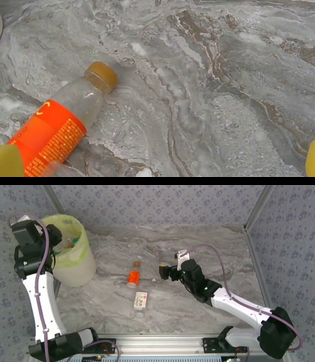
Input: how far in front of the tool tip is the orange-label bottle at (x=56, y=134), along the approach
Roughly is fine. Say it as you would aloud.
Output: One hundred fifty-nine millimetres.
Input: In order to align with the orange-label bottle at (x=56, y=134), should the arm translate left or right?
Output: Left.
